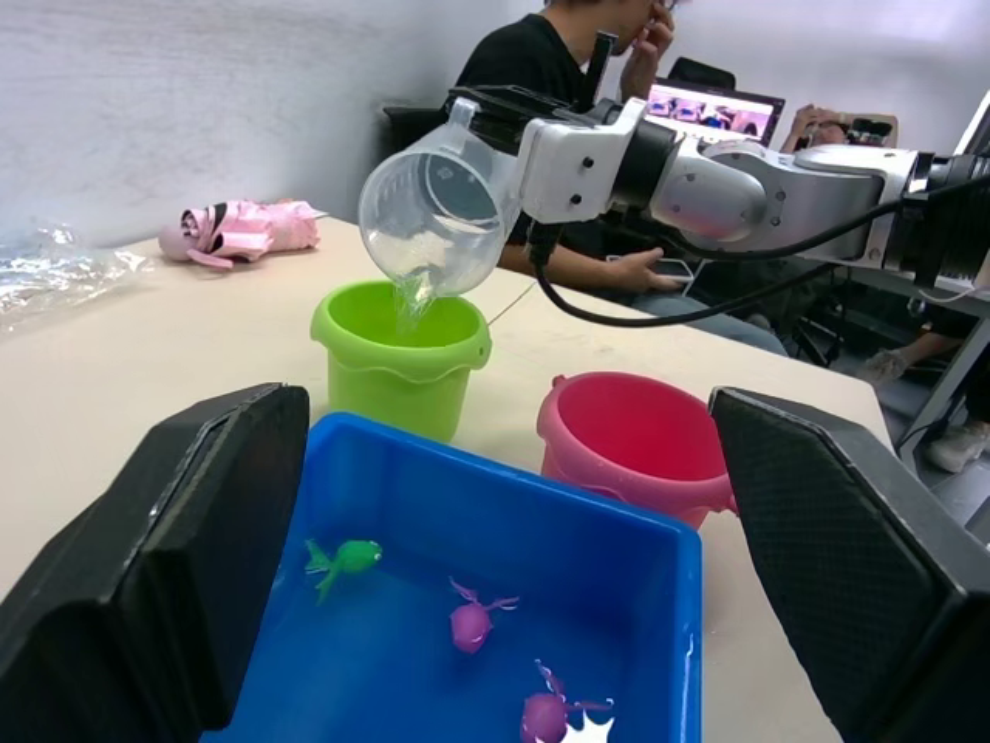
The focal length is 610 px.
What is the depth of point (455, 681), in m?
0.261
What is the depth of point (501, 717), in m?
0.249
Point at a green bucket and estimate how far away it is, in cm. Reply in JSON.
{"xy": [404, 380], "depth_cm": 34.9}
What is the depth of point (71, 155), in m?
0.598
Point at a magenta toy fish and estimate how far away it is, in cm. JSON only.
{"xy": [469, 623], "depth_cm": 26.9}
